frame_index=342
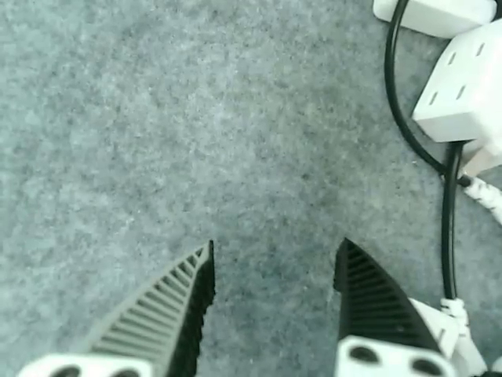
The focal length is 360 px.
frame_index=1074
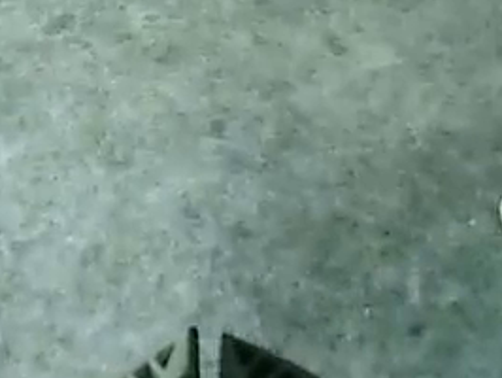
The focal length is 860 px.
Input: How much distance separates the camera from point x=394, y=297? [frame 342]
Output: 8.3 cm
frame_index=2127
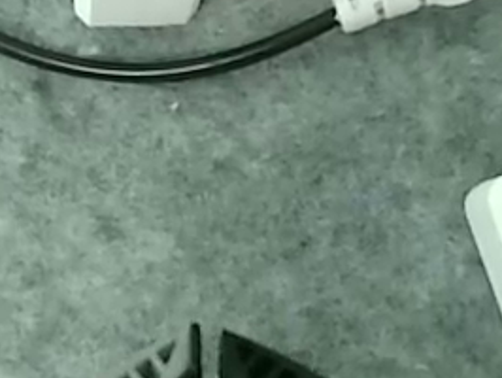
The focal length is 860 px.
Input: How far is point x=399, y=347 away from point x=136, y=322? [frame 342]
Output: 6.0 cm
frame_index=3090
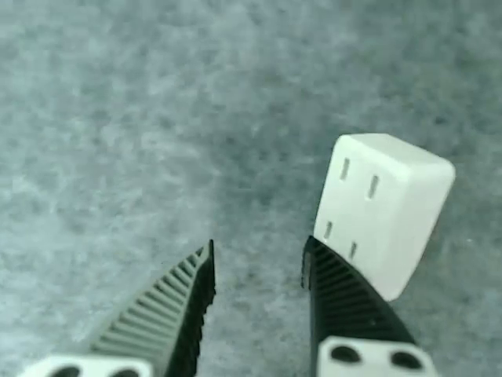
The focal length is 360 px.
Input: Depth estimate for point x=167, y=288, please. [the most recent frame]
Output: 9.6 cm
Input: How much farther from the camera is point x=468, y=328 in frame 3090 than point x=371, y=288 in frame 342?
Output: 6.5 cm
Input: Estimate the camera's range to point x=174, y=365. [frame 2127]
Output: 12.1 cm
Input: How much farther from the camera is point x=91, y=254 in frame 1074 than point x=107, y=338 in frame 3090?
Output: 8.2 cm
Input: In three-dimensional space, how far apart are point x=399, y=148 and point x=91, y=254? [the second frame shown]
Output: 6.1 cm
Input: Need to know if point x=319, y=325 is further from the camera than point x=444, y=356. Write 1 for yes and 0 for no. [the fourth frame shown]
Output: 0
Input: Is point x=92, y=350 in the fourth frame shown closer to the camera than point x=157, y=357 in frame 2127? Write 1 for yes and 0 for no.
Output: 1
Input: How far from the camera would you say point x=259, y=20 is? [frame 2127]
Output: 17.6 cm
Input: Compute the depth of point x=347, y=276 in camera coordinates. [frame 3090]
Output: 10.2 cm
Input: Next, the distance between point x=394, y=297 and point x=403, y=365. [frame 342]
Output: 2.2 cm
